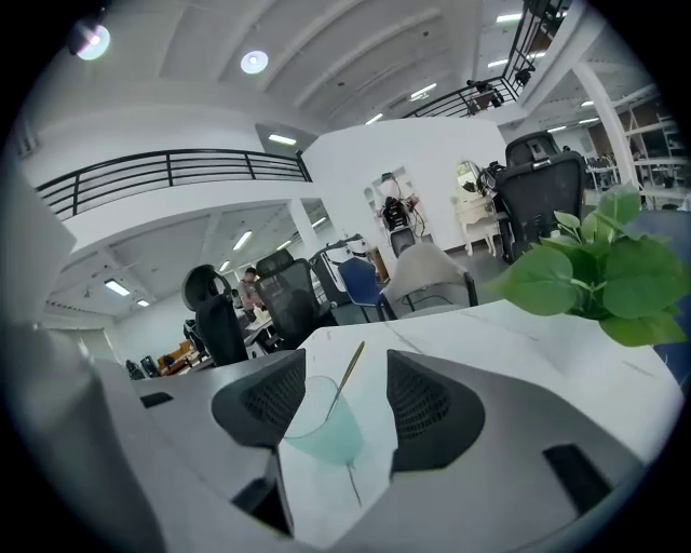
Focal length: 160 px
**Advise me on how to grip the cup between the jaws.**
Gently, by its sides, keeping it upright.

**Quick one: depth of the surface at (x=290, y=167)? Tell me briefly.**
Approximately 3.52 meters.

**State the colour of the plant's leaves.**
The plant's leaves are green.

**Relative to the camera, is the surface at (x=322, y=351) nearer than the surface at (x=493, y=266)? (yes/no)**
Yes

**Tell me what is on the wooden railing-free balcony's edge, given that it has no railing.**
It does have a railing, a black one.

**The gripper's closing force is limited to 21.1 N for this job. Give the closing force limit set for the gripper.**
21.1 N

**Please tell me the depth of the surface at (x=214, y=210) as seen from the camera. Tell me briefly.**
I'd estimate 1.97 meters.

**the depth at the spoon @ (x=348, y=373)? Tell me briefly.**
Close to 0.28 meters.

